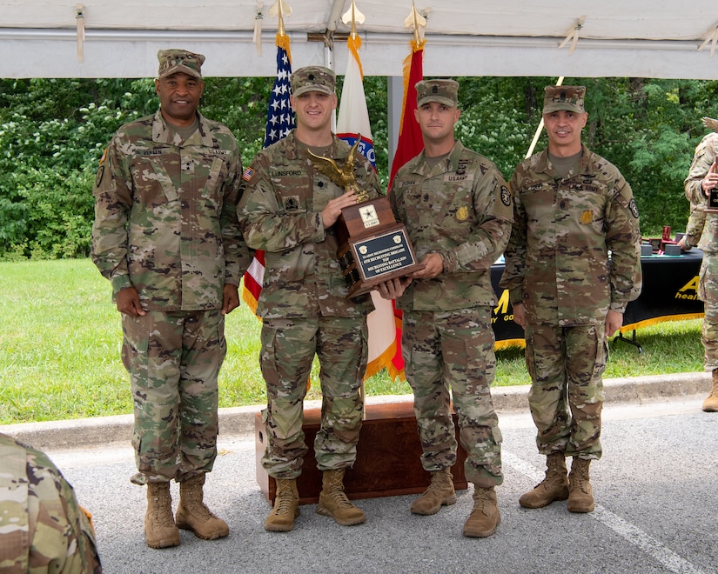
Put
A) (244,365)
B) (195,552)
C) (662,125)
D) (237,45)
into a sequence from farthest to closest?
(662,125) → (244,365) → (237,45) → (195,552)

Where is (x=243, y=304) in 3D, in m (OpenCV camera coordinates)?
(-1.49, 0.23, 10.20)

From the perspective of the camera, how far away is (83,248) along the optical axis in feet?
52.9

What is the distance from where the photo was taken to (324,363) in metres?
3.64

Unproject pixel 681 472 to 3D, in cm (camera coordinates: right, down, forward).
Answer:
(176, 101, 431)

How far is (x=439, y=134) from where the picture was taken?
361 centimetres

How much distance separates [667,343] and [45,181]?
42.8ft

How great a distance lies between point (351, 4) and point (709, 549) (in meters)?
3.06

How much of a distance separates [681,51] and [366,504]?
3.45 meters

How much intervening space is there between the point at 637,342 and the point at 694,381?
1.16 meters

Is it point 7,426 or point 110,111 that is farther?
point 110,111

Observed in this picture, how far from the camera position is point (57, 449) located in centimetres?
480

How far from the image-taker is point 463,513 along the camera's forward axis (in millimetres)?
3756

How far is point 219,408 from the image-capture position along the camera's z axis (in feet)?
17.6

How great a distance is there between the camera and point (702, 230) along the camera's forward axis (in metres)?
6.04

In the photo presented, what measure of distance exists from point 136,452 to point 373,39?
2617mm

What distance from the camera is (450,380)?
363 cm

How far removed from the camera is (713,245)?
571 cm

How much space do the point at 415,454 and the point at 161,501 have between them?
4.23ft

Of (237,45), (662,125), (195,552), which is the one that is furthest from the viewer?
(662,125)

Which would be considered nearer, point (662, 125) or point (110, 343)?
point (110, 343)

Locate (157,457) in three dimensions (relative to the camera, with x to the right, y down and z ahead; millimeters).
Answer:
(-866, 730, 3393)

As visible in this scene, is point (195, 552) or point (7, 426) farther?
point (7, 426)
